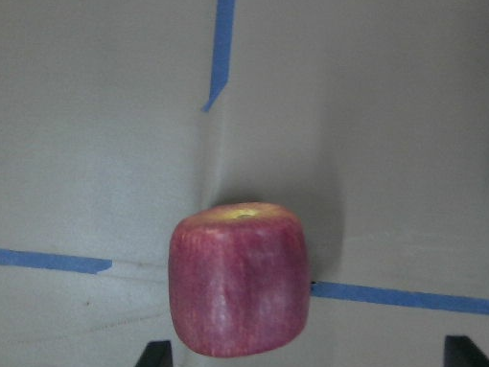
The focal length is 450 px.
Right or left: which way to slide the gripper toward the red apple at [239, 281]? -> left
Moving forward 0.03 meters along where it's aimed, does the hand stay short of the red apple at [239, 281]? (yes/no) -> yes
